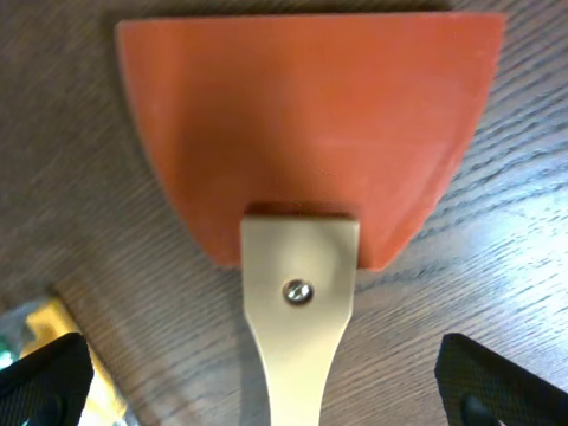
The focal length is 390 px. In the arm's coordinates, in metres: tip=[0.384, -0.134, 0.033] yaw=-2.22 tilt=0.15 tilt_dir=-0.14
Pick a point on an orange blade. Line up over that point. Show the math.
Orange blade: at (305, 113)
Spot straight below the gripper: (265, 299)
Error right in the image ≈ 0.010 m
Error up in the image ≈ 0.056 m
Image right, in the arm's axes = (cos(yaw), sin(yaw)) = (cos(-2.22), sin(-2.22)) = (-0.605, -0.797)
Image up, in the arm's axes = (-sin(yaw), cos(yaw)) = (0.797, -0.605)
Move = error right × image right + error up × image up = 0.010 × (-0.605, -0.797) + 0.056 × (0.797, -0.605) = (0.039, -0.042) m
New position = tip + move = (0.384, -0.134) + (0.039, -0.042) = (0.423, -0.176) m
Distance to move = √(0.039² + (-0.042)²) = 0.057 m
Already lined up (within 0.02 m)? 0.057 ≥ 0.02, so no
